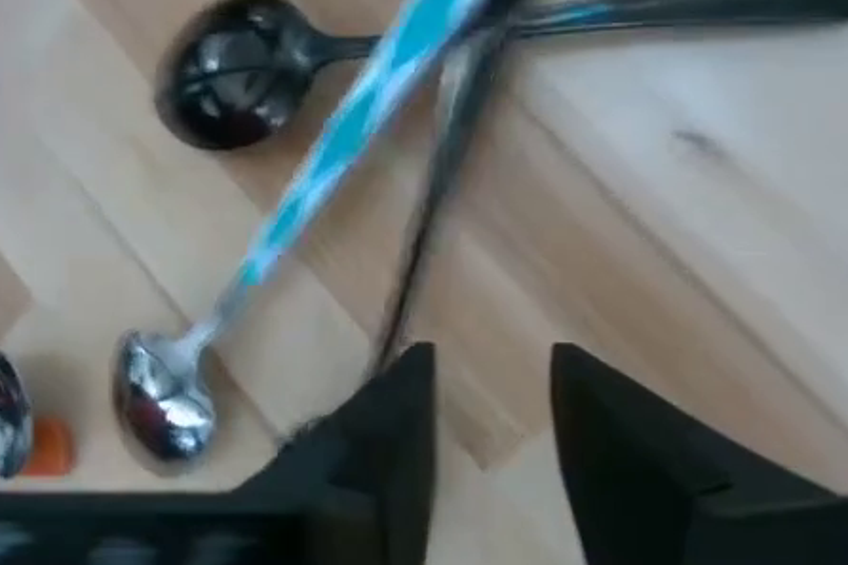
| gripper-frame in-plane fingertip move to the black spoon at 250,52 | Left 2 inches / up 2 inches. |
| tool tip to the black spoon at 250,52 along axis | 3 inches. |
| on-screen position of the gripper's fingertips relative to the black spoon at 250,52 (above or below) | Below. |
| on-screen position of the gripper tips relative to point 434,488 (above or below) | Above. |
